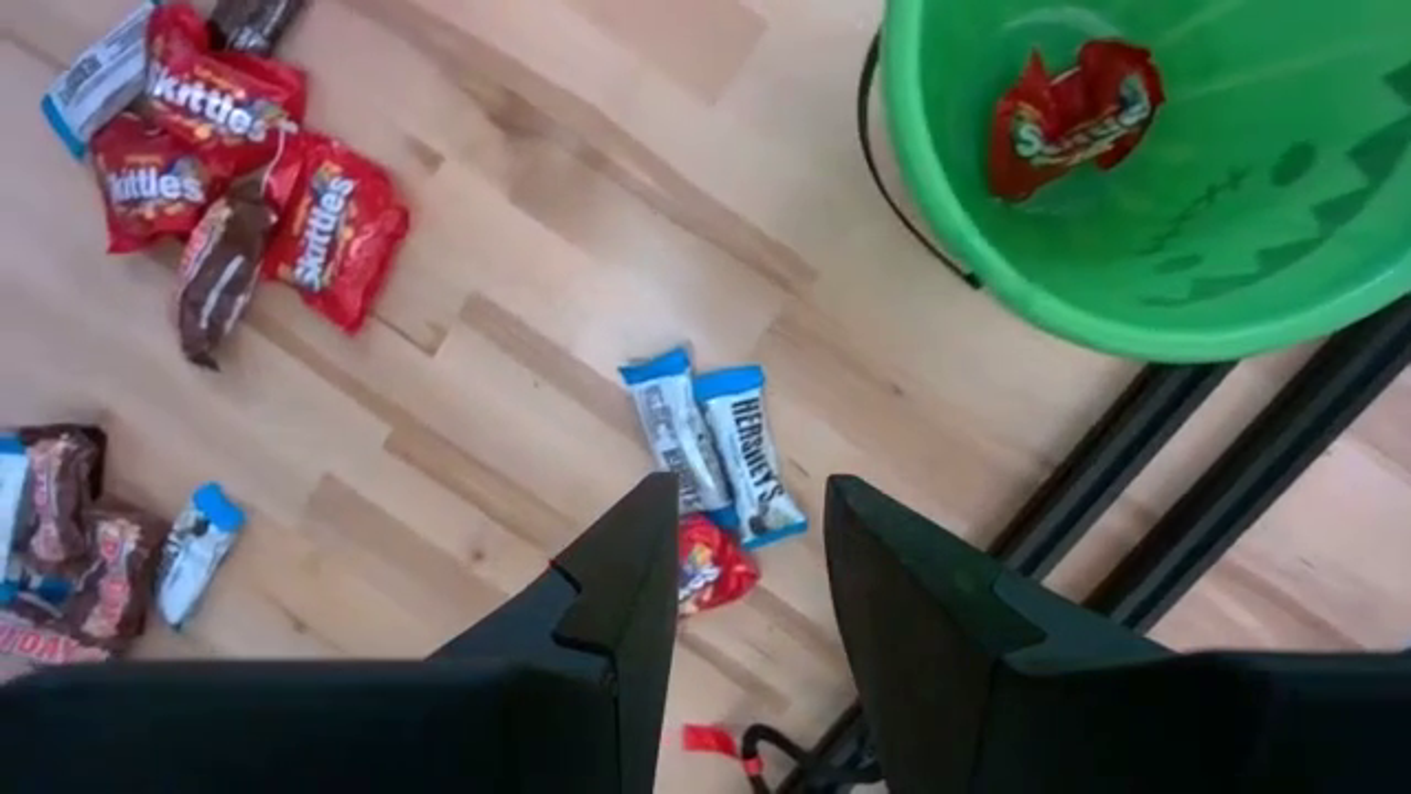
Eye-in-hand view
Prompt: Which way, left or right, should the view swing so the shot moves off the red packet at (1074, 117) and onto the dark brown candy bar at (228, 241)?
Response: Left

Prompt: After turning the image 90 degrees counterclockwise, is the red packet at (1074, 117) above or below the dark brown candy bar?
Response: Above

